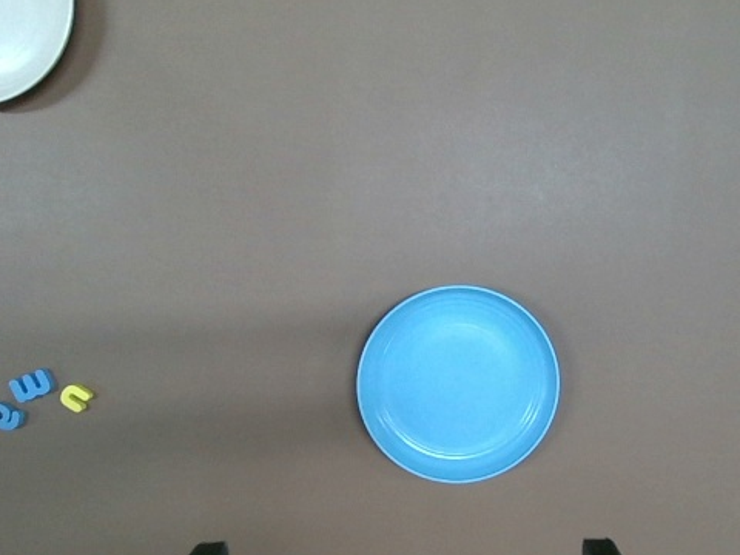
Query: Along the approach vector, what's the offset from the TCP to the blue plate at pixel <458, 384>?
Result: Looks like 432 mm.
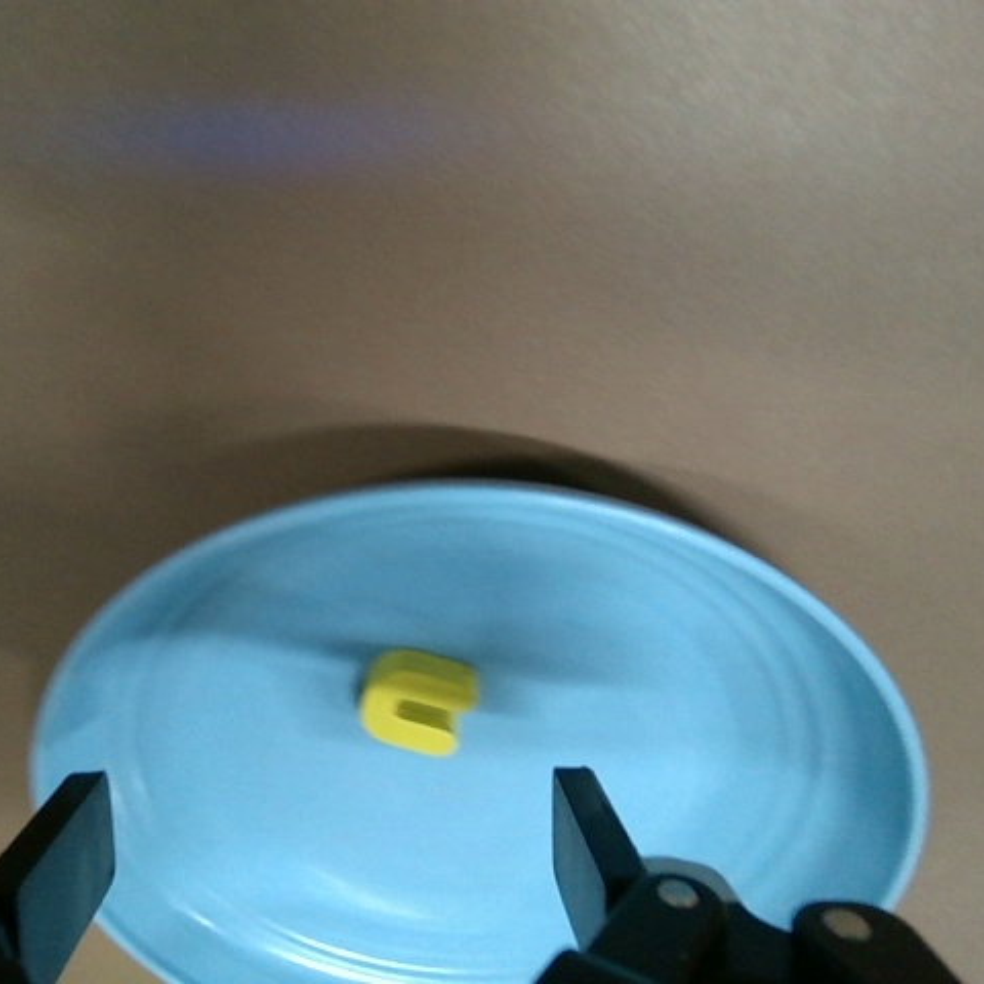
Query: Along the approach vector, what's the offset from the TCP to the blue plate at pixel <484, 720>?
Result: Looks like 21 mm.
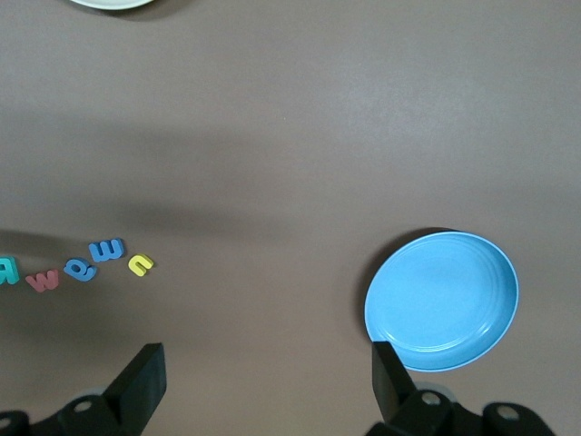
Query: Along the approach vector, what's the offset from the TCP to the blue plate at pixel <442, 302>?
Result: Looks like 285 mm.
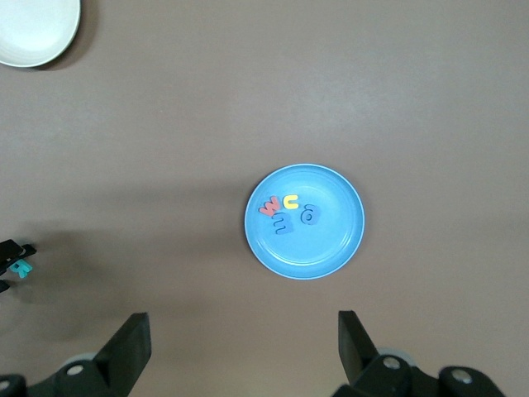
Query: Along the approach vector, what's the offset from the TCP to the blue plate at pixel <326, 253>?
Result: Looks like 380 mm.
